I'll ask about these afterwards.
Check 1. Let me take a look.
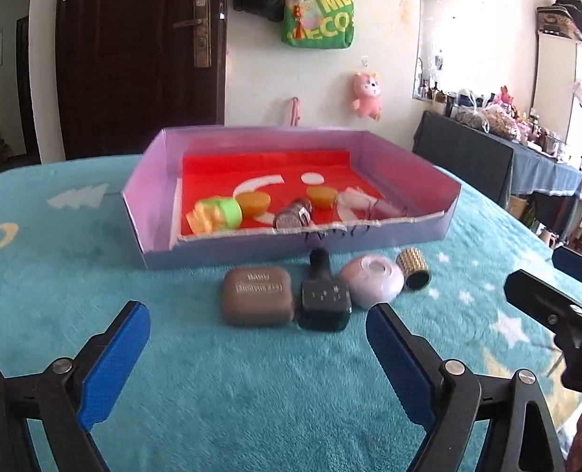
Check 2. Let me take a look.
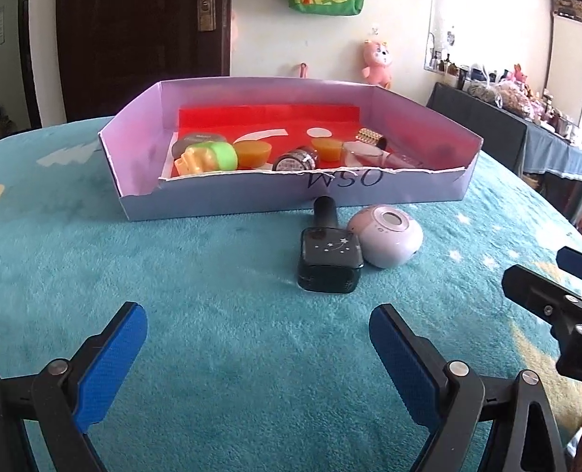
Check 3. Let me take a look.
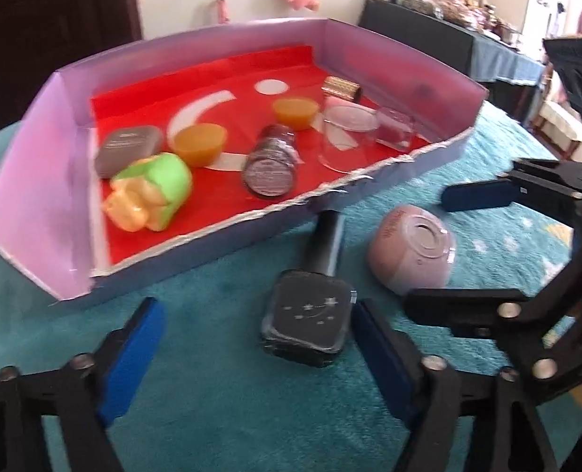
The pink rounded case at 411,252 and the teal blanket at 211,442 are 11.6 centimetres apart.
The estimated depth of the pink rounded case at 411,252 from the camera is 12.4 centimetres.
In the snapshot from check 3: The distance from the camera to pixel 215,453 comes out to 8.6 centimetres.
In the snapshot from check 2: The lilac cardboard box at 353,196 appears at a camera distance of 21.4 centimetres.
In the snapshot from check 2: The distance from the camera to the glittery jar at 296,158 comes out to 21.6 centimetres.
